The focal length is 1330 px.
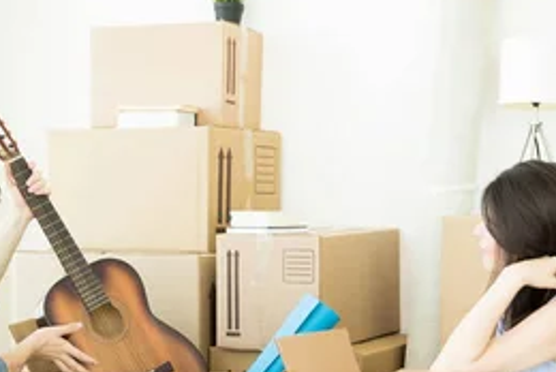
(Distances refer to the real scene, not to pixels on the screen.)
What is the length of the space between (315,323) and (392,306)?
33.1 inches

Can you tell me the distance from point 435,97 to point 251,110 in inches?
22.9

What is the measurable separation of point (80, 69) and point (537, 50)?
5.63 feet

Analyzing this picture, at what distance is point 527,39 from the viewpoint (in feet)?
12.6

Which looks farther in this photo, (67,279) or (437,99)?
(437,99)

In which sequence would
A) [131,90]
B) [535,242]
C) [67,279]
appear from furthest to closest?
1. [131,90]
2. [67,279]
3. [535,242]

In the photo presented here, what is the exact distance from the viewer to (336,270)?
12.1 ft

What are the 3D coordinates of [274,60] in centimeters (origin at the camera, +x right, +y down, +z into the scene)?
(-1, -42, 448)

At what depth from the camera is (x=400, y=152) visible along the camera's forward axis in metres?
4.31

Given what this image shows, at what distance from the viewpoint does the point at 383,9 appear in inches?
171

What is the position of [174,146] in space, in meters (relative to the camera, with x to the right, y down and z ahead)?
(-0.30, -0.11, 3.86)

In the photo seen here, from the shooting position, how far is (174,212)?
3835 mm

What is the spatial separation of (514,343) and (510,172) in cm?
32

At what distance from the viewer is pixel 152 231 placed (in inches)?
152

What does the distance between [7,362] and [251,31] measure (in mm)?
1573

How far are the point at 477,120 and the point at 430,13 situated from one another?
406 mm

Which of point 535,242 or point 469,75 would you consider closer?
point 535,242

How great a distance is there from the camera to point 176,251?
384cm

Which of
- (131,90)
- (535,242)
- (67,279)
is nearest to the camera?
(535,242)

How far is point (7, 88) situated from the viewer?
481cm

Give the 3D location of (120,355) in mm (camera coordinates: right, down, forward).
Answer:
(-410, 443, 3441)

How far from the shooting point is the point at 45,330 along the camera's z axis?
330 cm

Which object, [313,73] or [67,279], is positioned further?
[313,73]
